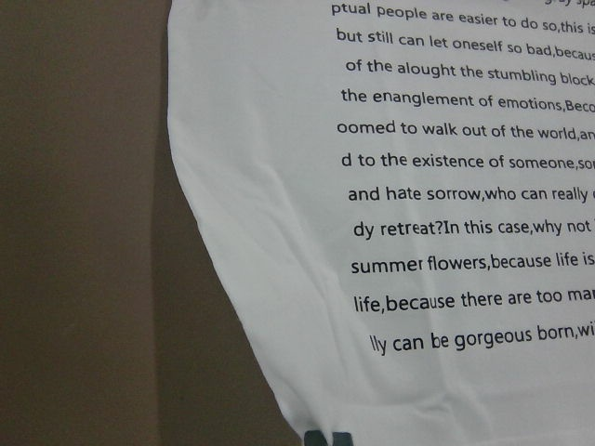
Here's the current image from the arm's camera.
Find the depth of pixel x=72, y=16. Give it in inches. 10 in
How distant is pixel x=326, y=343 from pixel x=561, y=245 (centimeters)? 17 cm
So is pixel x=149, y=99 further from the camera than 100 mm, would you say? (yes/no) yes
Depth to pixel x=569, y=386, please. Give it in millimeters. 260 mm
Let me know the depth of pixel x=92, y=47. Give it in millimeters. 261 mm
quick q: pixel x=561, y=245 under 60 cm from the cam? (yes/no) yes
